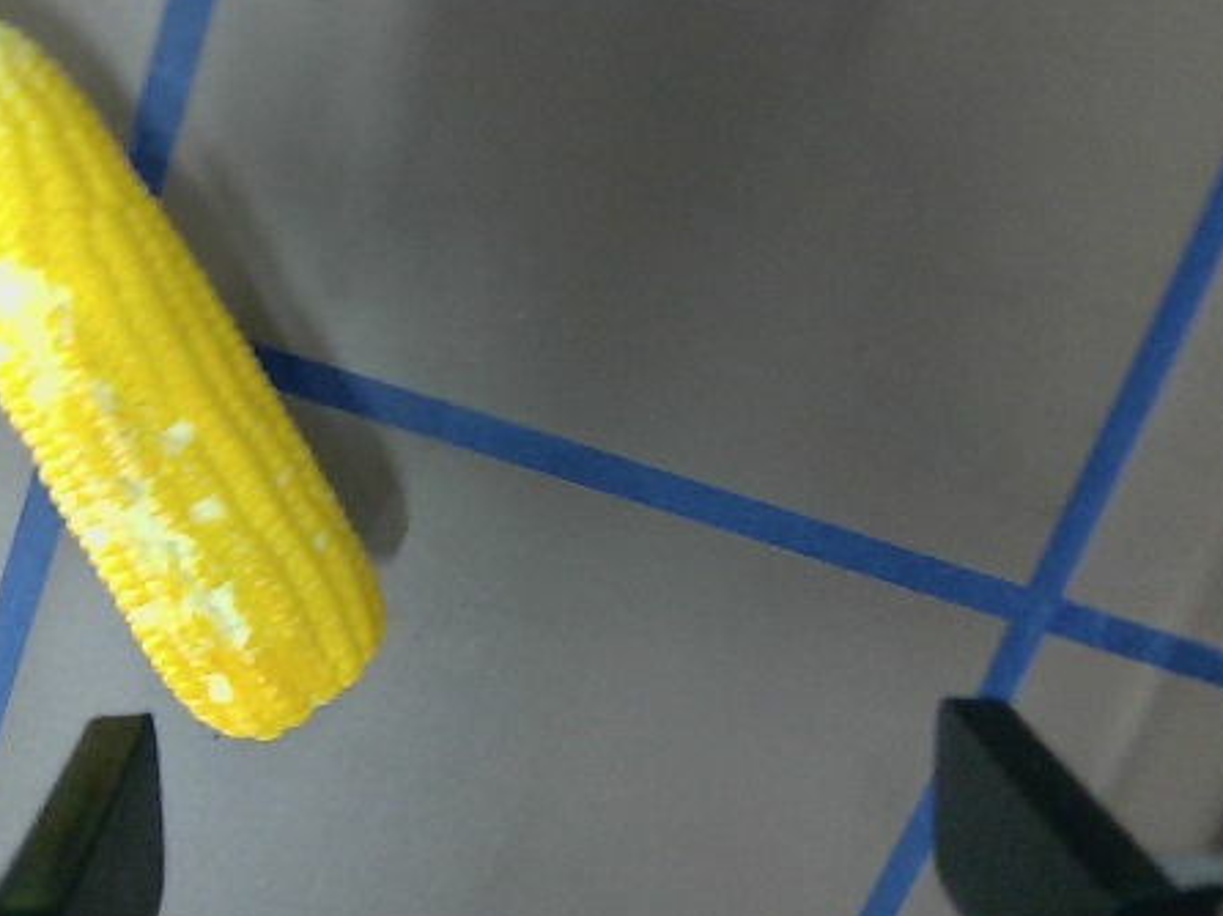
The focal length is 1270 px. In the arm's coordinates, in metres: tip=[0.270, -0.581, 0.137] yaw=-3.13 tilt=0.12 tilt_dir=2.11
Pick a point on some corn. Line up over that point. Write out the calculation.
Corn: at (196, 500)
Where the gripper would land: (456, 389)
Error right in the image ≈ -0.056 m
Error up in the image ≈ -0.007 m
Image right, in the arm's axes = (cos(yaw), sin(yaw)) = (cos(-3.13), sin(-3.13)) = (-1.000, -0.012)
Image up, in the arm's axes = (-sin(yaw), cos(yaw)) = (0.012, -1.000)
Move = error right * image right + error up * image up = -0.056 * (-1.000, -0.012) + (-0.007) * (0.012, -1.000) = (0.056, 0.008) m
New position = tip + move = (0.270, -0.581) + (0.056, 0.008) = (0.326, -0.573) m
Distance to move = sqrt(0.056^2 + 0.008^2) = 0.057 m
Lined up before moving (within 0.02 m)? 0.057 >= 0.02, so no
